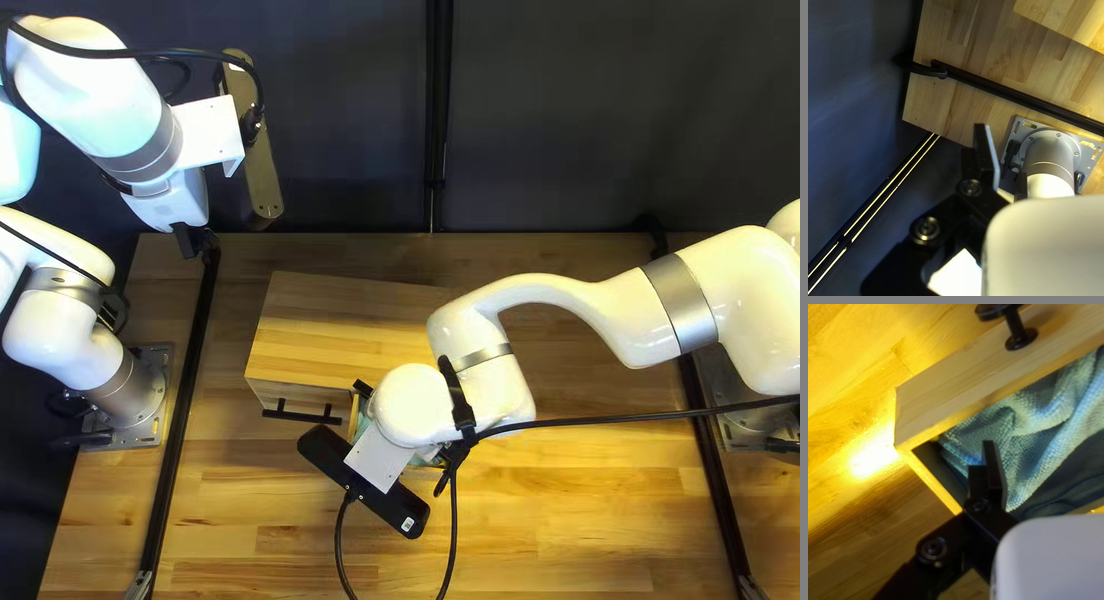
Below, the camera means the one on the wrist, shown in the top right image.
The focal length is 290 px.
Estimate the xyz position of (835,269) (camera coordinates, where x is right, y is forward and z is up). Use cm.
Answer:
(-26.5, 63.3, -26.6)

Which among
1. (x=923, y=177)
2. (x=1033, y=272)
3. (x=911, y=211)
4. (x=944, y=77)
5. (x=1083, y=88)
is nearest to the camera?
(x=1033, y=272)

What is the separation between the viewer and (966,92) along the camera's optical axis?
0.628 metres

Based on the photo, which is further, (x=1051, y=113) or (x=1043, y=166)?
(x=1051, y=113)

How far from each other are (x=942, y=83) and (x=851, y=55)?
0.728 feet

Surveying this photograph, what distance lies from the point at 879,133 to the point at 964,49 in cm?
27.5

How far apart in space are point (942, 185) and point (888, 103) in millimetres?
358

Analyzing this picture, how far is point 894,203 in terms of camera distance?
82.1 cm

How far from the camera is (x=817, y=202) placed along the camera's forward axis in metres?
0.536

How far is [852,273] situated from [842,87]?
1.360ft

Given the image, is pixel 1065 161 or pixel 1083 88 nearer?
pixel 1065 161

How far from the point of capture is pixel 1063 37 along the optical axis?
1.680 feet

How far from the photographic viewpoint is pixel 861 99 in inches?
21.38

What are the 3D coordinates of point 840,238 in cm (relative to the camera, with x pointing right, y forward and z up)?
(-26.5, 65.9, -20.6)

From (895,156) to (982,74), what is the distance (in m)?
0.386

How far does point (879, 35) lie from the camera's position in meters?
0.516

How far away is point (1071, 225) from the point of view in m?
0.071

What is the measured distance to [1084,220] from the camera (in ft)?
0.235

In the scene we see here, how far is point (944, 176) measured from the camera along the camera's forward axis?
3.100 feet

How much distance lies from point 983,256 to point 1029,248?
0.011m

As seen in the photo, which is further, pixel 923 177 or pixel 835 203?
pixel 923 177

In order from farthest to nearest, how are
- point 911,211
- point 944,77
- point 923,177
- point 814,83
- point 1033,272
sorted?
point 923,177 → point 911,211 → point 944,77 → point 814,83 → point 1033,272

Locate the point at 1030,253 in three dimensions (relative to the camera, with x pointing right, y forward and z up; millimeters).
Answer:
(17, 66, -24)
